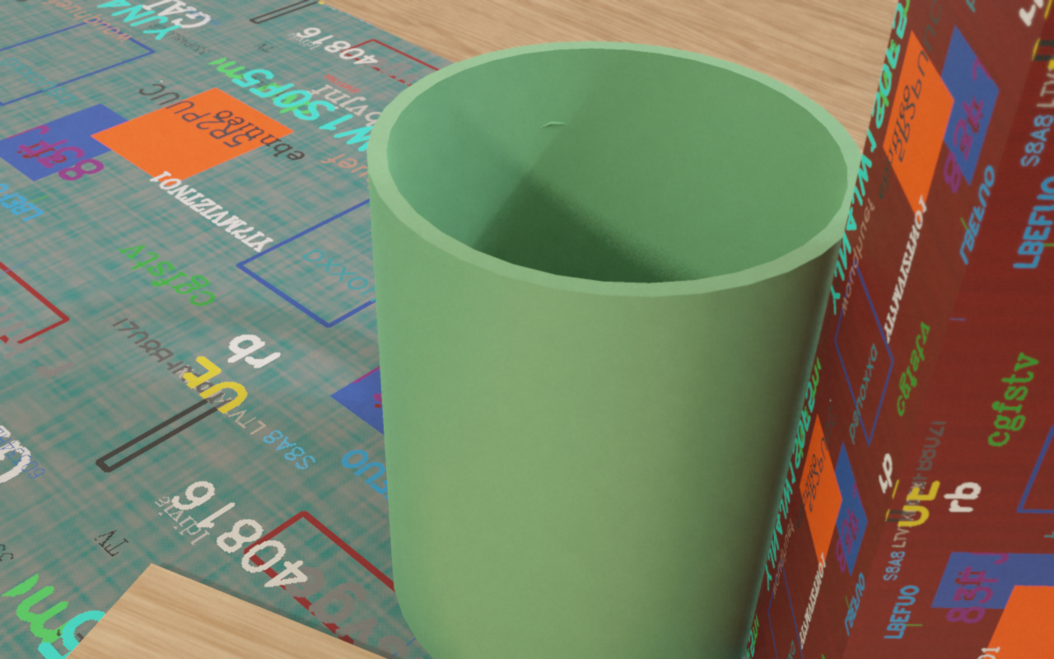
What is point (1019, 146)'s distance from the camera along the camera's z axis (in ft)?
0.37

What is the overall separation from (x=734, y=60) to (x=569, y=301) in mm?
1921

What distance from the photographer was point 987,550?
0.15 m

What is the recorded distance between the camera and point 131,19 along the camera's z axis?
44.2 centimetres

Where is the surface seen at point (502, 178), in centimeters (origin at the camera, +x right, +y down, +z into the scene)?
(-0.5, -2.9, 22.4)

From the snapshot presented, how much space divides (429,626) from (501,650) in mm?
18

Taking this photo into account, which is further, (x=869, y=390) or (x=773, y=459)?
(x=773, y=459)

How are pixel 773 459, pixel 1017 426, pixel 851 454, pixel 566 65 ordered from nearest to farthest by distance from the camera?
pixel 1017 426, pixel 851 454, pixel 773 459, pixel 566 65

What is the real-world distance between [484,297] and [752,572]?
0.08 meters

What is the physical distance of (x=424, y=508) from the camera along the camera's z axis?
20.0 centimetres

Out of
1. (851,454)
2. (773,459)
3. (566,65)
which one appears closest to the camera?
(851,454)

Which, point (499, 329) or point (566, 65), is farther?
point (566, 65)

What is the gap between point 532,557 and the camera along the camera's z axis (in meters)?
0.19

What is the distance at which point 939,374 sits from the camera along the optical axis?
130mm

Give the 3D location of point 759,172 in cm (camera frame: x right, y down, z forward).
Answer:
(4.2, -2.8, 21.3)

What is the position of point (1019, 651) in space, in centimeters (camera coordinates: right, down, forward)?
(6.7, 4.4, 16.1)

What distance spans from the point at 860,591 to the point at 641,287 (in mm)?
49

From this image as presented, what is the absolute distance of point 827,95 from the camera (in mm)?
1904

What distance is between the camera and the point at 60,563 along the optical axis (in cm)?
23.9

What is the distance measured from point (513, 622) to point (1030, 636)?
0.269 ft

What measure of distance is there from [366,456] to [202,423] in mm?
40

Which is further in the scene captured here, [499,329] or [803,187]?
[803,187]

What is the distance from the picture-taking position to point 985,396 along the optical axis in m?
0.13
